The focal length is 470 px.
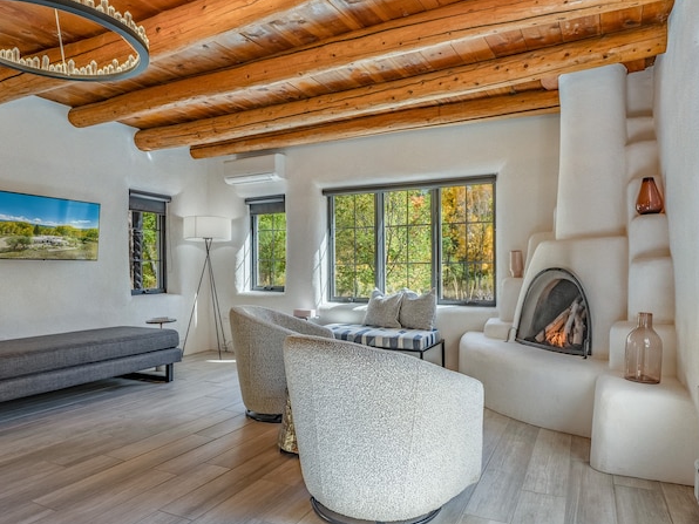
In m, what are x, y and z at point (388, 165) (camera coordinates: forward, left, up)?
(5.31, -0.45, 1.09)

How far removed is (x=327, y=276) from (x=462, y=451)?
390 centimetres

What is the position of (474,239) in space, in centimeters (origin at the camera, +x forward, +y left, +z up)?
(503, -135, 24)

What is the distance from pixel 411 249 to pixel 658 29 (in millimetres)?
2980

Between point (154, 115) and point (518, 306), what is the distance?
13.8ft

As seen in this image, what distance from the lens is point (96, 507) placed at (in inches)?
85.7

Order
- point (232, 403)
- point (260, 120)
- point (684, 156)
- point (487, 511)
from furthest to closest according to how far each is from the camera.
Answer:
point (260, 120), point (232, 403), point (684, 156), point (487, 511)

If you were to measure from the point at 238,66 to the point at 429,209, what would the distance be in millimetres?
2502

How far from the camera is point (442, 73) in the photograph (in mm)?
3843

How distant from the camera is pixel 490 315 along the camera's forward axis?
15.6 ft

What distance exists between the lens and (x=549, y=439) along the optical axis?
304cm

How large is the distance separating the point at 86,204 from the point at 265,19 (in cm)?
319

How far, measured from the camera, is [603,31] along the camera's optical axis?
10.6ft

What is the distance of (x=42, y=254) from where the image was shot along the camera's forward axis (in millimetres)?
4488

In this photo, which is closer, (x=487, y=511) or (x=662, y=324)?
(x=487, y=511)

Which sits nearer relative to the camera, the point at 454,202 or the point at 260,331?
the point at 260,331

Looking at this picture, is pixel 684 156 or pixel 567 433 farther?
pixel 567 433

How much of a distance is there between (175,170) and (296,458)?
14.5 ft

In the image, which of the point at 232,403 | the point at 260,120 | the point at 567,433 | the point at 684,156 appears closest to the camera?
the point at 684,156

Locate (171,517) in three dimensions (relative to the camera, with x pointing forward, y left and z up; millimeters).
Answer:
(2076, 786, -1133)

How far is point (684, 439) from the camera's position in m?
2.40

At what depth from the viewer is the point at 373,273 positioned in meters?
5.58

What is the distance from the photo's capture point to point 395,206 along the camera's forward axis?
5450mm
